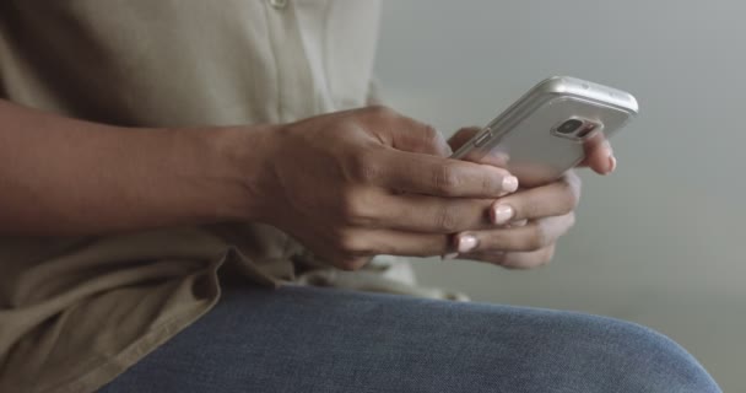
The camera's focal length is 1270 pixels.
What's the distance from my viewpoint to the smartphone seen at (550,128) (meters)? Just the number.
=> 0.703
Distance between the spot at pixel (448,220) and the smartphone seen at (550,128) please
Answer in meters. Just the number.
=> 0.076
depth of the spot at pixel (448,220)
Answer in meters. Just the number.
=> 0.712
Now find how far the spot at pixel (455,209) is from the spot at pixel (58,224). Answer in meters. Just the number.
=> 0.232
What's the depth to the spot at pixel (455,209) (meters)? Just the number.
=> 0.711
